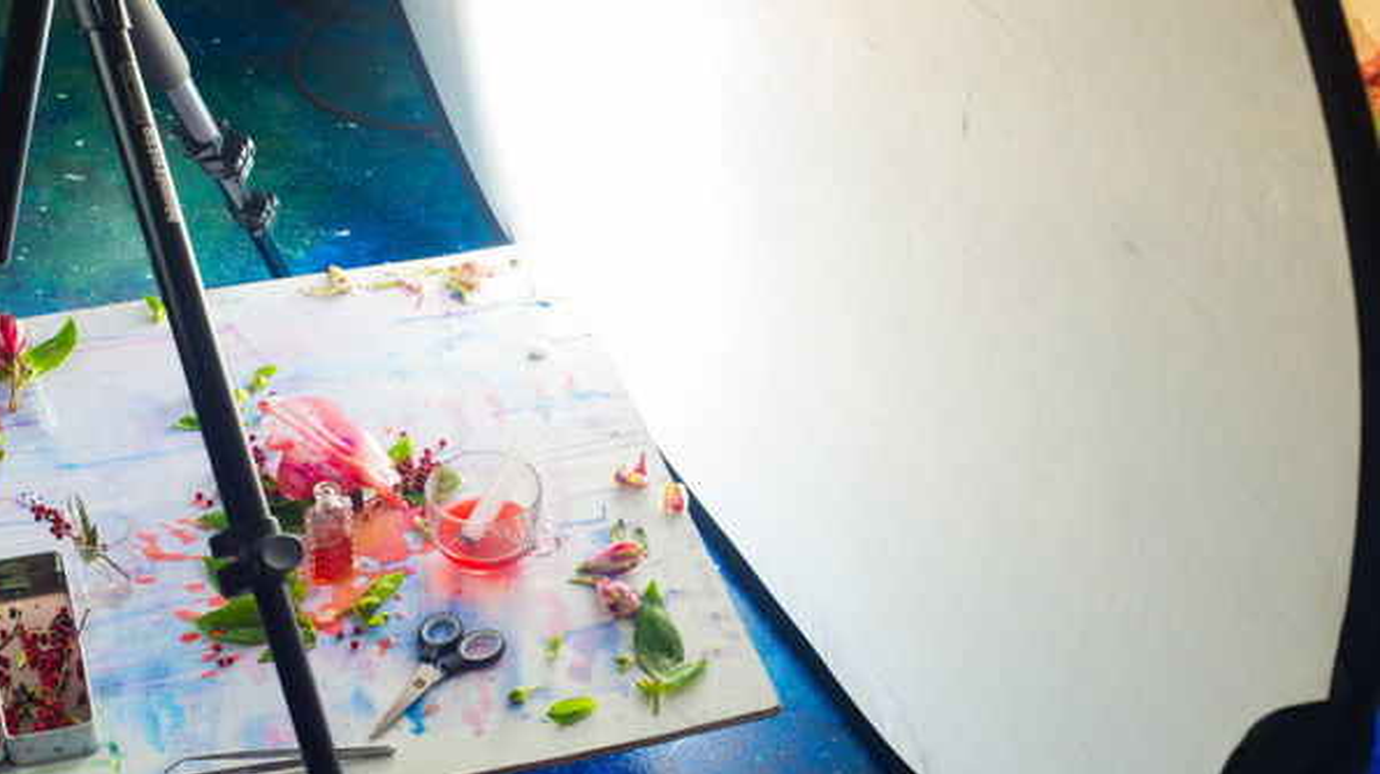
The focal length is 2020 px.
the small glass vial at (330, 534) width: 0.03 metres
the small glass vial at (330, 534) overall length: 0.07 metres
est. length of the tweezers: 0.15 metres
measured depth of the scissors: 1.40 metres
